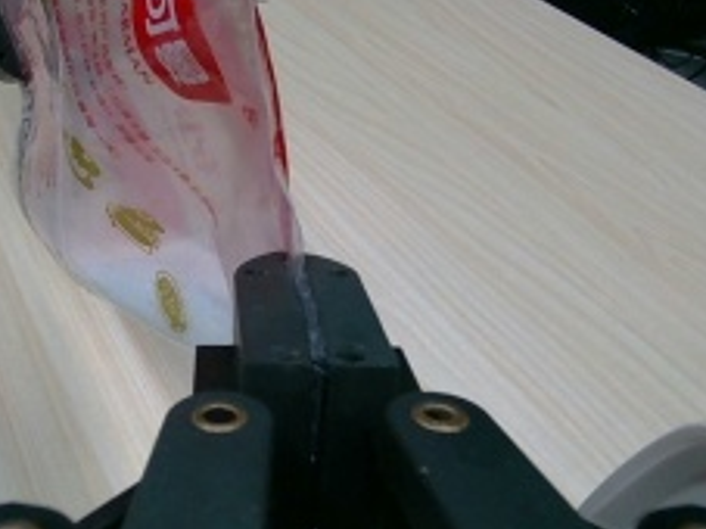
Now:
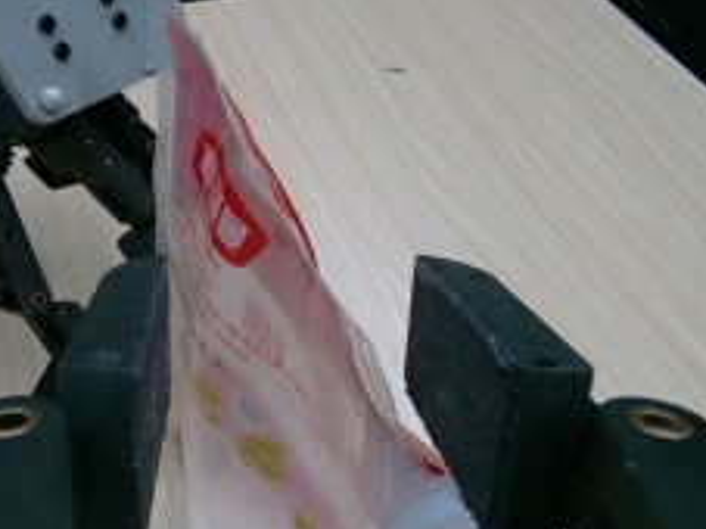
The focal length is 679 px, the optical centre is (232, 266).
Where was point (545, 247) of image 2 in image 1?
[385, 92]
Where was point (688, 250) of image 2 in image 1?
[500, 82]
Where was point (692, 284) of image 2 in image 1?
[503, 101]
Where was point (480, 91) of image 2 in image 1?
[328, 5]
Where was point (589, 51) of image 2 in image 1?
out of view
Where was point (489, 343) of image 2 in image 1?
on the gripper
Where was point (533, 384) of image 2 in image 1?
on the gripper
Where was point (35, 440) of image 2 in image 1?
on the gripper
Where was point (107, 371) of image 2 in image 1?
on the gripper
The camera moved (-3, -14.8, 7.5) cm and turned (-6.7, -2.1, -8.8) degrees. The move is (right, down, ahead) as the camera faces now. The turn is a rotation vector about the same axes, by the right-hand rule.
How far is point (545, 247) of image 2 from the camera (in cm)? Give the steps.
Same point in image 1: (385, 92)
Lens distortion: small
With the camera's turn undone = (385, 92) rotated by (6.7, 2.1, 8.8) degrees = (450, 32)
Parallax in y = 32 - 247 = -215 px
Pixels from centre = 32 - 266 = -234 px
Depth = (focal length * move down - pixels from centre * move ahead) / parallax = (679 * (-14.8) - (-234) * 7.5) / (-215) = (-10049.2 - (-1755)) / (-215) = -8294.2 / (-215) = 38.6 cm
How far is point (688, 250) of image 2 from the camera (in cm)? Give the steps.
Same point in image 1: (500, 82)
Lens distortion: small
With the camera's turn undone = (500, 82) rotated by (6.7, 2.1, 8.8) degrees = (572, 38)
Parallax in y = 38 - 250 = -212 px
Pixels from centre = 38 - 266 = -228 px
Depth = (focal length * move down - pixels from centre * move ahead) / parallax = (679 * (-14.8) - (-228) * 7.5) / (-212) = (-10049.2 - (-1710)) / (-212) = -8339.2 / (-212) = 39.3 cm
